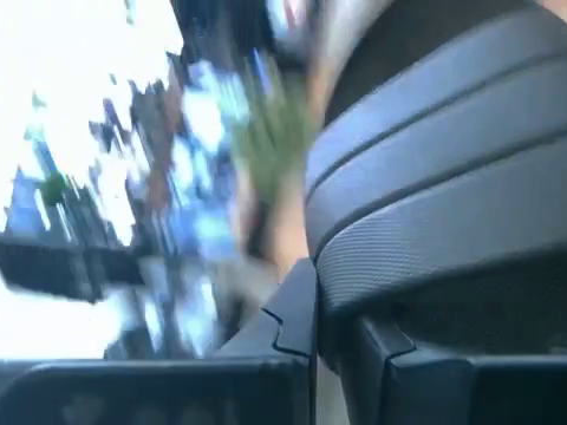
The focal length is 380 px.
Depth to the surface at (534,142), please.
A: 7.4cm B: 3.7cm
A
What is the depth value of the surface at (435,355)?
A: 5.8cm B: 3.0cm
A
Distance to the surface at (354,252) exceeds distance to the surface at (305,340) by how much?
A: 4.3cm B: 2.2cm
B
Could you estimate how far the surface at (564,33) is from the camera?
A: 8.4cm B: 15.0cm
A
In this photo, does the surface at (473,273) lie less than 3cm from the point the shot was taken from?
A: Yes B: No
B
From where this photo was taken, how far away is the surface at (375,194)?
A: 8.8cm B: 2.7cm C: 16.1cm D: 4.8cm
A
